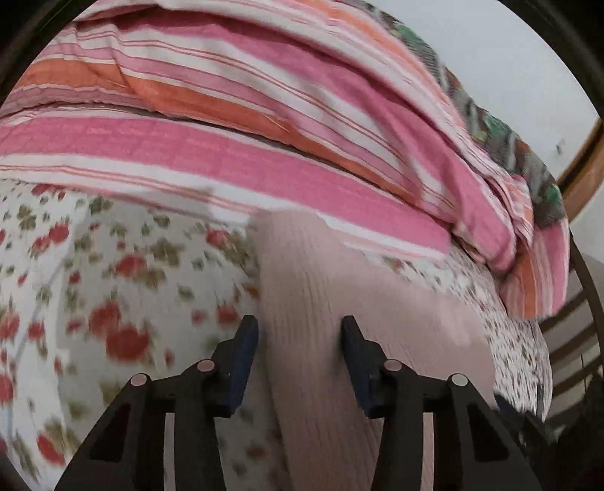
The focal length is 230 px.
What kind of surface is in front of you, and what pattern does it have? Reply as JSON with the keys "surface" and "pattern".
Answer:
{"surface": "fabric-covered bed", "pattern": "red flowers and green leaves on white"}
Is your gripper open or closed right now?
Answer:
Your gripper is open, with a gap between its two dark fingers.
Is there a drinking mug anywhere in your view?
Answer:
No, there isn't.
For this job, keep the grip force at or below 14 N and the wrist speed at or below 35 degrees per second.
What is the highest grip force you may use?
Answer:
14 N
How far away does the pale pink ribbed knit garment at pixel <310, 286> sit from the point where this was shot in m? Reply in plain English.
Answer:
The camera sees the pale pink ribbed knit garment at pixel <310, 286> at a depth of 0.129 metres.
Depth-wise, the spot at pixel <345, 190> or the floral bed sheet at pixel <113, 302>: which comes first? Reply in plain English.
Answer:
Between the spot at pixel <345, 190> and the floral bed sheet at pixel <113, 302>, the lens is nearest to the floral bed sheet at pixel <113, 302>.
